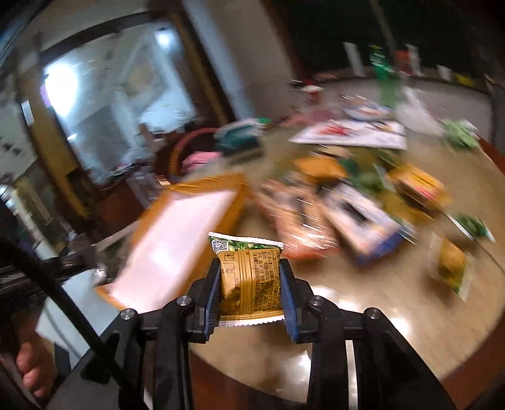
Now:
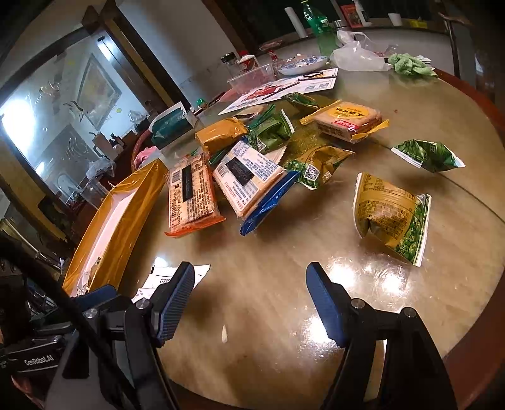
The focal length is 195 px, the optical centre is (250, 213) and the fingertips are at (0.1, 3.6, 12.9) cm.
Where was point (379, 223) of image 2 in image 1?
[450, 271]
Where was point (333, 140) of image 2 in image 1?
[408, 200]
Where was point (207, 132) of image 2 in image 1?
[310, 166]
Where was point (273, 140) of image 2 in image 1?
[370, 190]
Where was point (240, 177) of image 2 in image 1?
[355, 220]
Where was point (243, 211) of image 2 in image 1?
[365, 249]
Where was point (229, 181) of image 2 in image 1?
[346, 220]
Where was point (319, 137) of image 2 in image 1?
[399, 195]
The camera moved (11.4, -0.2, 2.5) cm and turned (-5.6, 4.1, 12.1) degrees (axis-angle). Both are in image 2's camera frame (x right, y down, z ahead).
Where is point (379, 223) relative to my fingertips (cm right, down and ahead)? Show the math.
In image 1: (450, 271)
Lens distortion: too large to triangulate
Depth ≈ 9.6 cm
Right of the camera ≈ 7.6 cm
Down from the camera ≈ 0.6 cm
From the fingertips = (right, down, depth) − fingertips = (7.6, 0.6, 9.6) − (0.1, 3.6, 12.9) = (7.5, -3.0, -3.3) cm
Is that point where the fingertips would close? no
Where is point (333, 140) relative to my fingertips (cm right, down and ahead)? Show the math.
In image 1: (408, 200)
Lens distortion: too large to triangulate
Depth ≈ 21.4 cm
Right of the camera ≈ 10.3 cm
Down from the camera ≈ -9.0 cm
From the fingertips = (right, down, depth) − fingertips = (10.3, -9.0, 21.4) − (0.1, 3.6, 12.9) = (10.2, -12.6, 8.5) cm
Is that point where the fingertips would close? no
